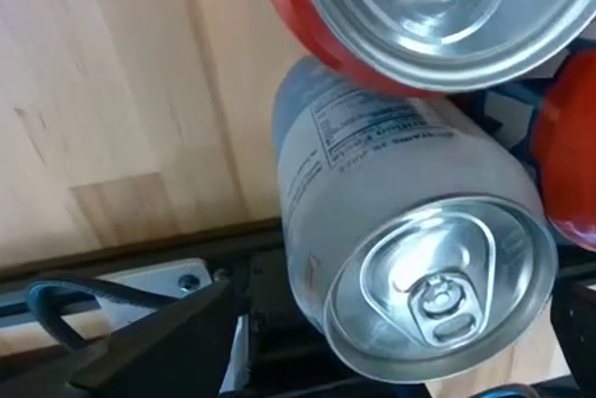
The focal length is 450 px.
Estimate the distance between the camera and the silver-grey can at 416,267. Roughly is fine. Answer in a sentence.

The distance from the camera to the silver-grey can at 416,267 is 4 inches.

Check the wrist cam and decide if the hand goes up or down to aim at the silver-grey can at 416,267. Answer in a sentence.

To point straight at the silver-grey can at 416,267, the robot's hand shifts in its camera picture up.

